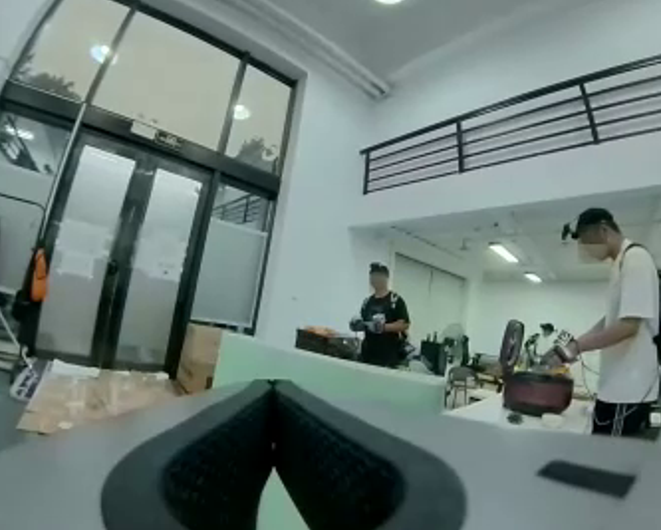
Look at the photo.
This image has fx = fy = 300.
camera to pixel (x=489, y=370) distance pls
Report lengths in m. A rough figure will do.
=> Roughly 5.7 m.
how far between pixel (x=318, y=308) and pixel (x=112, y=370)
Report lengths in m. A rough figure will do.
=> Roughly 2.5 m.
quick check: pixel (x=473, y=2) or pixel (x=48, y=274) closer to cam?
=> Pixel (x=48, y=274).
